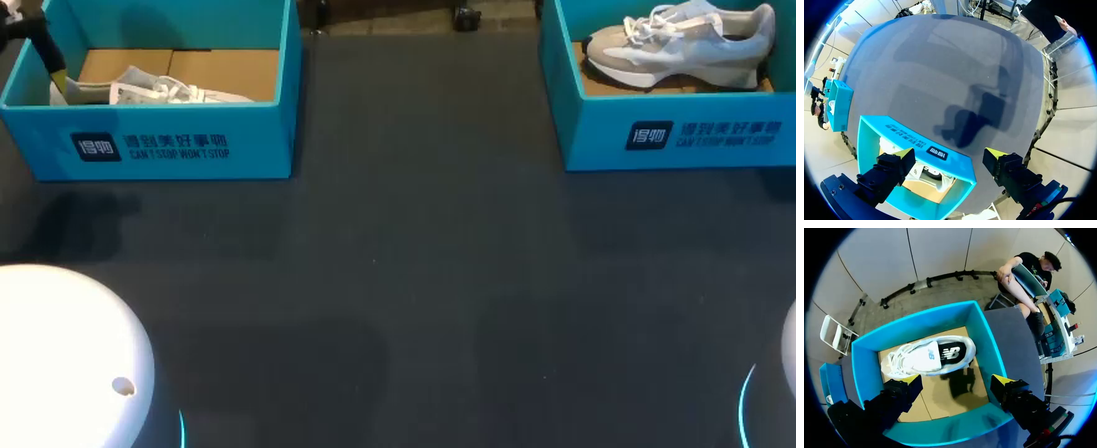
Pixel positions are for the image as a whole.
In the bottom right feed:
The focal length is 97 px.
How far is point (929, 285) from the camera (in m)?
1.30
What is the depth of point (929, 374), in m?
0.20
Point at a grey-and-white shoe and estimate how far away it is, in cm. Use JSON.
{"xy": [927, 358], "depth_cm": 20.4}
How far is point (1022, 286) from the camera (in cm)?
69.0
